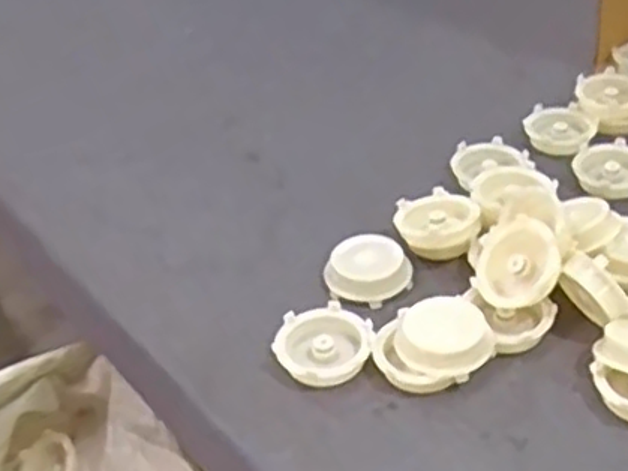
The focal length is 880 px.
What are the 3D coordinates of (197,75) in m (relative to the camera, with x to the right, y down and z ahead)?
(-0.119, -0.163, 0.907)

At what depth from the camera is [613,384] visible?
19.58 inches

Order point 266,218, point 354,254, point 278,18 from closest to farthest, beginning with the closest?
point 354,254, point 266,218, point 278,18

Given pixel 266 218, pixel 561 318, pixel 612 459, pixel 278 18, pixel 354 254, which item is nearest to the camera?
pixel 612 459

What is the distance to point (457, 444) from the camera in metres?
0.486

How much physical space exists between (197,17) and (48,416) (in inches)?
18.54

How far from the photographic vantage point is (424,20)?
955 mm

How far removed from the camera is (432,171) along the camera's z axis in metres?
0.689

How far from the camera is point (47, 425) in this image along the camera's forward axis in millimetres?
730

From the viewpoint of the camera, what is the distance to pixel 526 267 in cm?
54.0

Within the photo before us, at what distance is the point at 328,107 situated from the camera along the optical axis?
0.788 m

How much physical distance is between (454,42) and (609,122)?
228 millimetres

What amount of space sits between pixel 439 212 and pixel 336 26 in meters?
0.396

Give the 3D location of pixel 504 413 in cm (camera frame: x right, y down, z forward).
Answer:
(10.9, 10.2, 49.7)

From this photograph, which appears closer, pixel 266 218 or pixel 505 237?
pixel 505 237

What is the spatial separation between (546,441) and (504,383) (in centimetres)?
4.8

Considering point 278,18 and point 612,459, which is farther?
point 278,18

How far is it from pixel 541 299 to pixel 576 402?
0.068 m

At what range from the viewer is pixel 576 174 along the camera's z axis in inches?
26.39

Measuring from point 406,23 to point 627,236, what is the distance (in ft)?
1.506

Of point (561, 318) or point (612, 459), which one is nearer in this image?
point (612, 459)

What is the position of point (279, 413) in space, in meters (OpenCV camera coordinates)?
(-0.020, 0.103, 0.512)

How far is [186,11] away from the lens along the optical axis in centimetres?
98.9
